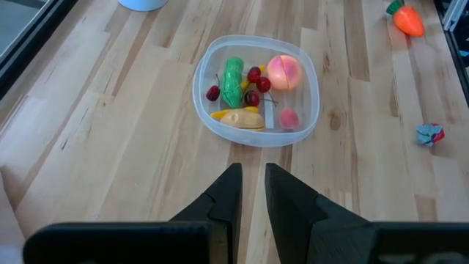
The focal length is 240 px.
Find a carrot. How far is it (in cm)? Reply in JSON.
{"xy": [406, 17], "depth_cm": 47.8}
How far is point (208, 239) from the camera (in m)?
0.035
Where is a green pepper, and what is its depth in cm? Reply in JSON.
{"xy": [231, 92], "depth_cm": 32.9}
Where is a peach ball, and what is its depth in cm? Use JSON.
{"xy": [283, 67], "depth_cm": 34.1}
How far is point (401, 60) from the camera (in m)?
0.454
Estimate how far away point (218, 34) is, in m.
0.420
